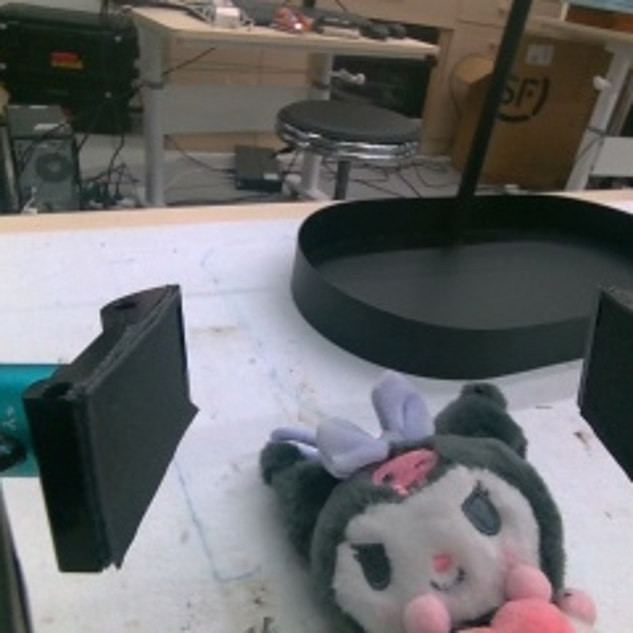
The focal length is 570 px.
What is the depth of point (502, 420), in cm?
17.8
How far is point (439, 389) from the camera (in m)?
0.27
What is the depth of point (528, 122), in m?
2.47
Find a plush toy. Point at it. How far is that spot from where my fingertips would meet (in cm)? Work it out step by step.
Where the fingertips would meet: at (384, 354), depth: about 11.4 cm
Plush toy: at (423, 515), depth: about 13.3 cm
Ahead = object depth - fingertip depth = 13.3 - 11.4 = 1.9 cm
Right of the fingertips: about 1.1 cm
Down from the fingertips: about 3.9 cm
Distance = sqrt(ahead^2 + right^2 + down^2) = sqrt(1.9^2 + 1.1^2 + 3.9^2) = 4.5 cm
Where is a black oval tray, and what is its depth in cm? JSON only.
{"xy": [449, 294], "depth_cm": 35.1}
